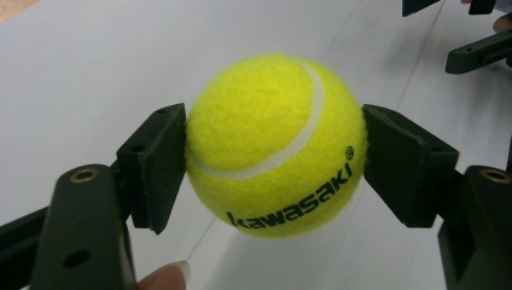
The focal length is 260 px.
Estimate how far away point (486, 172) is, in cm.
6.8
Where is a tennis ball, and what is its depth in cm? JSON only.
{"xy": [275, 148], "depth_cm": 6.3}
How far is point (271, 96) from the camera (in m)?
0.07
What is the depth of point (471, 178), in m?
0.07
